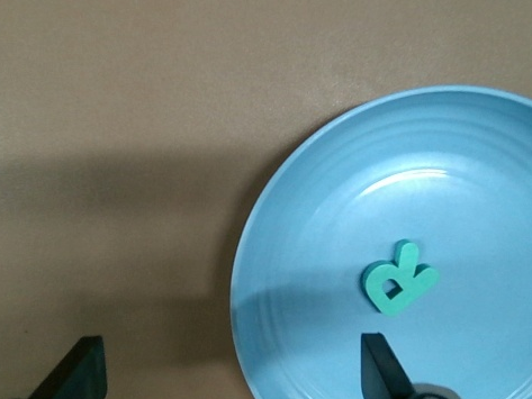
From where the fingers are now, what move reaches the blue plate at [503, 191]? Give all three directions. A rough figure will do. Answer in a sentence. From the current fingertip position, the blue plate is reached by moving 131 mm right, 48 mm up and 56 mm forward.
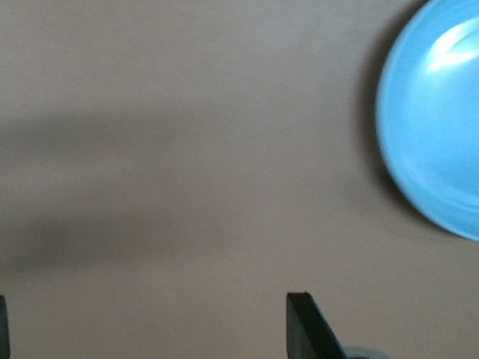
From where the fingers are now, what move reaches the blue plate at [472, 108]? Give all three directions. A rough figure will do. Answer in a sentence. From the current fingertip position, the blue plate is reached by moving 228 mm right, 53 mm up and 188 mm forward.
